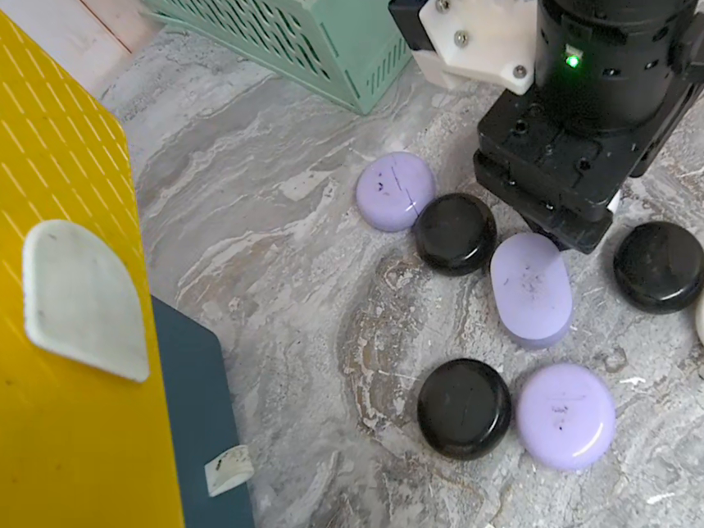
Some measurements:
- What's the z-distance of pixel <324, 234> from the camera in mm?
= 368
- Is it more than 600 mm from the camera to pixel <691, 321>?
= No
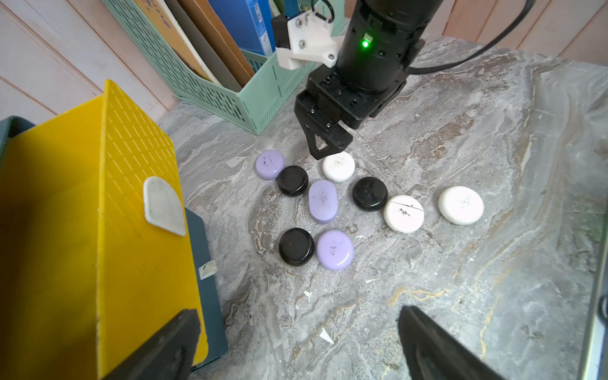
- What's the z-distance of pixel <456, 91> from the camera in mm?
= 357
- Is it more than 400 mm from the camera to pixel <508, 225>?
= No
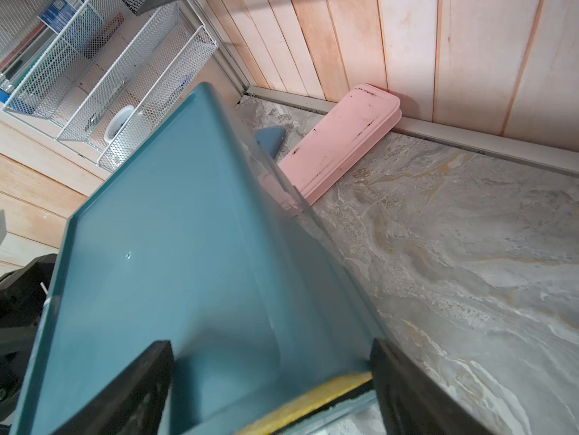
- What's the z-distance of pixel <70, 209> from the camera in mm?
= 525
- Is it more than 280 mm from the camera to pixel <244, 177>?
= No
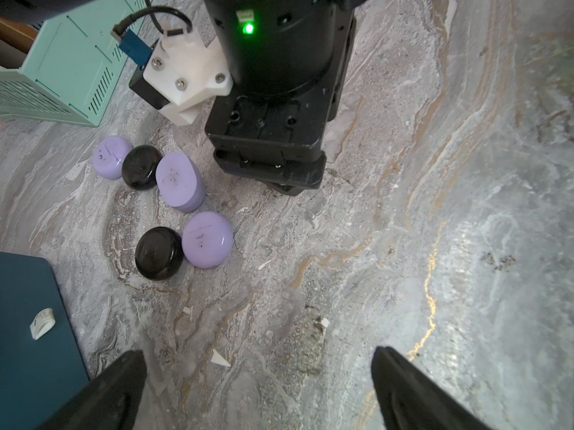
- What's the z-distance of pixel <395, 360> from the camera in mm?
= 85
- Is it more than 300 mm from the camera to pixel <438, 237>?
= No
